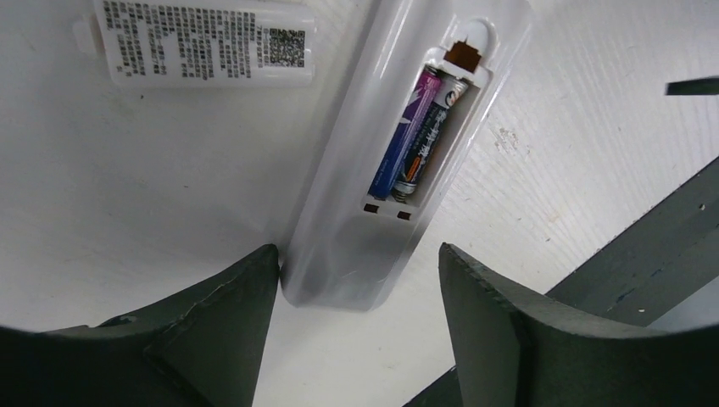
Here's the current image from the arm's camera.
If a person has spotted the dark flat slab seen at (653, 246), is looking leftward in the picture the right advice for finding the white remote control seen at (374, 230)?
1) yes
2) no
1)
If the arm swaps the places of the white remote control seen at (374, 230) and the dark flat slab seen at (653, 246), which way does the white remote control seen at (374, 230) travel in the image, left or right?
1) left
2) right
2)
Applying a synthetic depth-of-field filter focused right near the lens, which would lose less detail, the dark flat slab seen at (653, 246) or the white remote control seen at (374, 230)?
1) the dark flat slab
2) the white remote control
2)
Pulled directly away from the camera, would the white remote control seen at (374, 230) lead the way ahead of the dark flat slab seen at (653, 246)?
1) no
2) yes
1)
